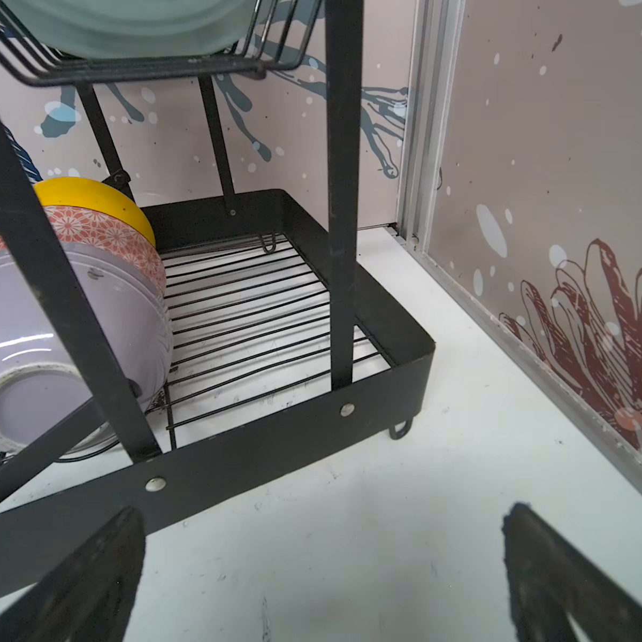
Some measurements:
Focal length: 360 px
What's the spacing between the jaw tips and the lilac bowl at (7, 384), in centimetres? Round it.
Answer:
16 cm
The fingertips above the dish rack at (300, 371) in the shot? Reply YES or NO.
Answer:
NO
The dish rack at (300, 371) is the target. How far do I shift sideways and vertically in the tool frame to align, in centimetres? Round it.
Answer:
Left: 2 cm, then down: 8 cm
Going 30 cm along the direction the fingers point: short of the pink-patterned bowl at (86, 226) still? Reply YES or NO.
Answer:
NO
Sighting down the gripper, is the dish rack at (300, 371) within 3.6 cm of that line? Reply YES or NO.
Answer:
NO
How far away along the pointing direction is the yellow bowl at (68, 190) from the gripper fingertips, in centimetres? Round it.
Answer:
21 cm
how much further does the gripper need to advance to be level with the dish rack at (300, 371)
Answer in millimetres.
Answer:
178 mm
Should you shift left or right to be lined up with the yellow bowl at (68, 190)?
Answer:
Left
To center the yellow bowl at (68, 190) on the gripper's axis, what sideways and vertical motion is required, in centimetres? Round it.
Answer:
Left: 18 cm, then up: 5 cm
